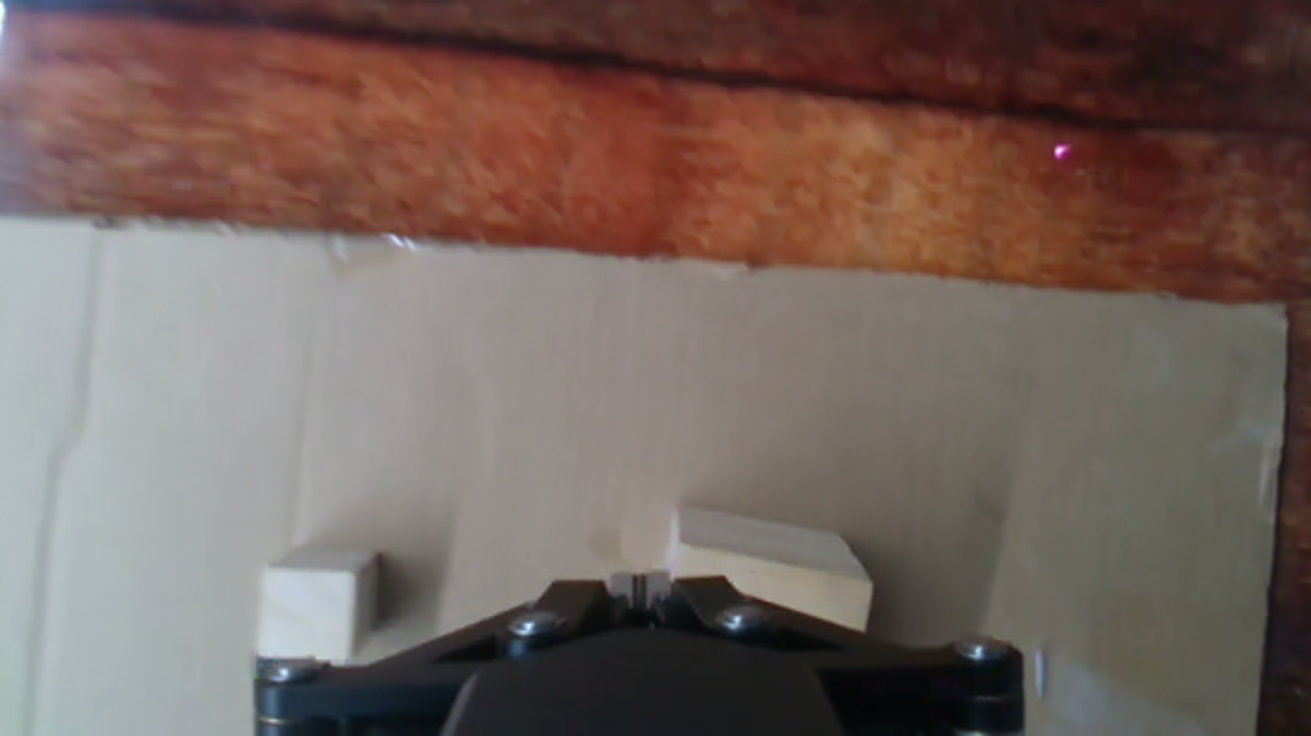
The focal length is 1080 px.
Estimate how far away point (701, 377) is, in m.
0.384
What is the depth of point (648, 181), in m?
0.390
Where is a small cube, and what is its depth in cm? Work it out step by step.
Location: (319, 581)
Endpoints: (262, 600), (374, 609)
Apparent size = √((374 − 262)² + (609 − 600)²) = 112 px
Physical size ≈ 3.6 cm
Distance = focal length × physical size / apparent size = 1080 × 3.6 / 112 = 34.7 cm
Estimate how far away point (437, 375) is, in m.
0.384
